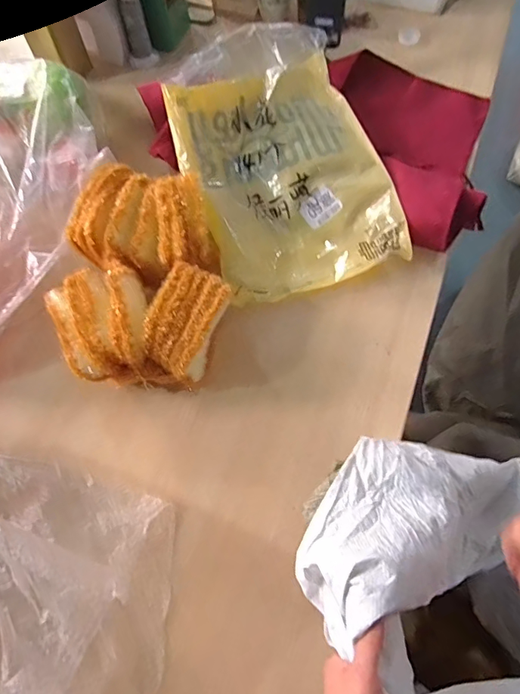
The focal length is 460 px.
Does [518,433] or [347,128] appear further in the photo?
[518,433]

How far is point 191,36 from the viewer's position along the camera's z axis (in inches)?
35.86

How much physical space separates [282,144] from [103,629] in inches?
28.61

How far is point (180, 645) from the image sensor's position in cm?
54.3

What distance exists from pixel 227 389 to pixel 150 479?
15.8 centimetres

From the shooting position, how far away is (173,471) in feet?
2.02

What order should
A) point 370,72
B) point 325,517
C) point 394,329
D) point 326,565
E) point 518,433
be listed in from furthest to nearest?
point 518,433 > point 370,72 > point 394,329 > point 325,517 > point 326,565

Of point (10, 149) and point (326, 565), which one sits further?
point (10, 149)

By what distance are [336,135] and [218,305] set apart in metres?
0.39

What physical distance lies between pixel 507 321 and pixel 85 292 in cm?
93.3

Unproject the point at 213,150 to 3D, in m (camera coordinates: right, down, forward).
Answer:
(-0.076, -0.319, 0.747)

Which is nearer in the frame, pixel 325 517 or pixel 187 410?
pixel 325 517

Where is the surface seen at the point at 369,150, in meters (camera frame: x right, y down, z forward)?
(0.179, -0.323, 0.751)

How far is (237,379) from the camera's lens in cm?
66.0

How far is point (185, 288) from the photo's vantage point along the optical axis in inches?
23.31

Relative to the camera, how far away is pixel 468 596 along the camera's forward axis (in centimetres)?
86.6

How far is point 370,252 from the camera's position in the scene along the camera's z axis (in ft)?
2.29

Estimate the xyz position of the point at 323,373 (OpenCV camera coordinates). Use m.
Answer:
(0.092, 0.037, 0.659)

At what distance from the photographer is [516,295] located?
1.05 meters

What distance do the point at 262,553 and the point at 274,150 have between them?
2.003 feet

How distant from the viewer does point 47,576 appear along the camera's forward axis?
407mm

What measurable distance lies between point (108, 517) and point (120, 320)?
24.8 centimetres

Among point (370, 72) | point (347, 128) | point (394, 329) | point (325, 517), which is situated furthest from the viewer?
point (370, 72)
